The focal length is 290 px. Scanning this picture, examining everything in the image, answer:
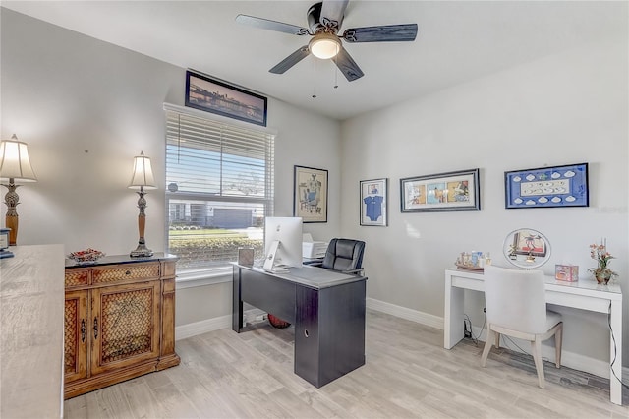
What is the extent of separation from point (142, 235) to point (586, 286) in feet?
12.1

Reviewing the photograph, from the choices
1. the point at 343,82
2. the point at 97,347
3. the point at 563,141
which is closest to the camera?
the point at 97,347

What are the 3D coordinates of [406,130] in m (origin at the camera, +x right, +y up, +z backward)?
(1.22, 1.05, -3.88)

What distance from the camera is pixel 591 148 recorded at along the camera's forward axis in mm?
2537

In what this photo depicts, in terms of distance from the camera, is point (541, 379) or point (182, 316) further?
point (182, 316)

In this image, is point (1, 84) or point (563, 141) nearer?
point (1, 84)

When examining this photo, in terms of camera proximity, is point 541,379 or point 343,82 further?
point 343,82

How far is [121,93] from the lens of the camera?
273 centimetres

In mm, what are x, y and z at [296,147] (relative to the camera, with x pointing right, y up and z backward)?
(-256, 877, -4121)

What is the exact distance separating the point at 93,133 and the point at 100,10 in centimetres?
97

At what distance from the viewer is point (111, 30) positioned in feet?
8.12

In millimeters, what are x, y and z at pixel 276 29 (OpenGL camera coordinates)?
(-258, 1229, -1997)

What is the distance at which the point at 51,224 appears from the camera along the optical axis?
238 centimetres

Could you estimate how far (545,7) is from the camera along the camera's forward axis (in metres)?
2.13

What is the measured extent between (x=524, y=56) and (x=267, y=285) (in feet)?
10.7

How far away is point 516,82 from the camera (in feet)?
9.67

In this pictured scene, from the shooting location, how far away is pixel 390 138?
4062 mm

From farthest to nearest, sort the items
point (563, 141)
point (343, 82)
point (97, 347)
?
point (343, 82), point (563, 141), point (97, 347)

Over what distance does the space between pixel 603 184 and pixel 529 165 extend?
0.56 meters

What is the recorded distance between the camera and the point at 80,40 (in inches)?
99.3

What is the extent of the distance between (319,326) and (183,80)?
9.22ft

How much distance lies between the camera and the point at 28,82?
2311mm

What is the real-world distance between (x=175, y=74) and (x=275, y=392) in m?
3.13
